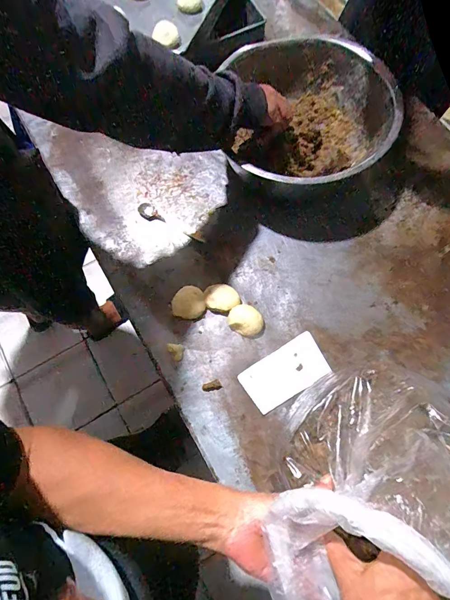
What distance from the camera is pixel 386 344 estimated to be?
2.040 ft

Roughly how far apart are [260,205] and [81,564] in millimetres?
601

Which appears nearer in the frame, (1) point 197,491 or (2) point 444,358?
(1) point 197,491

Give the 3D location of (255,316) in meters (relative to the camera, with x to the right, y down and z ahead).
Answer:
(0.057, 0.030, 0.635)

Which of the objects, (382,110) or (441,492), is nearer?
(441,492)

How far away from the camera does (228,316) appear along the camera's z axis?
630mm

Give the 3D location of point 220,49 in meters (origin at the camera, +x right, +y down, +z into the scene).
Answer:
(-0.011, -0.586, 0.799)

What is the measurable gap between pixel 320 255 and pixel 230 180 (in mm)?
239

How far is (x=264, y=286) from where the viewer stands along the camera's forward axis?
0.67 metres

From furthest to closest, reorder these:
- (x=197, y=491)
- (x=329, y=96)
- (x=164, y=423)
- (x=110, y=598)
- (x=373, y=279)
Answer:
1. (x=329, y=96)
2. (x=373, y=279)
3. (x=164, y=423)
4. (x=197, y=491)
5. (x=110, y=598)

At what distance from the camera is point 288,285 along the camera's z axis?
2.170 ft

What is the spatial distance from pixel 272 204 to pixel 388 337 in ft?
1.09

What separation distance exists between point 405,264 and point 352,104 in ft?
1.20

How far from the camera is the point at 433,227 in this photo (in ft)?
2.34

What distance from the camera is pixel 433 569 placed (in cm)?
27.2

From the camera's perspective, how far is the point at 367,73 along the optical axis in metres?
0.70

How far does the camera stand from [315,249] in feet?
2.19

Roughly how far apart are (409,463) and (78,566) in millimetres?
321

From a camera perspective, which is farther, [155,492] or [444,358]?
[444,358]

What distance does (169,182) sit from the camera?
730mm

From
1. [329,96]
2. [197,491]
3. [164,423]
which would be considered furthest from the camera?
[329,96]

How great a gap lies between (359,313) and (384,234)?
0.597 ft

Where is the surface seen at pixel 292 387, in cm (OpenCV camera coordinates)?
(11.9, 15.5, 60.1)
